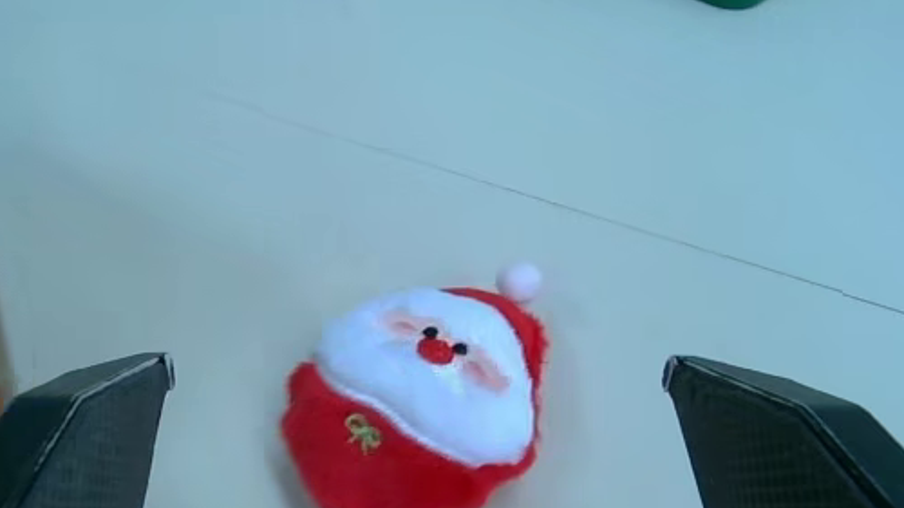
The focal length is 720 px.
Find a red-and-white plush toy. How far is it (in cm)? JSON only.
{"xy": [413, 407], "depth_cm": 18.0}
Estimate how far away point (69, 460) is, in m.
0.068
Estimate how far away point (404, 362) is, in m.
0.186
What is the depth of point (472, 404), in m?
0.180
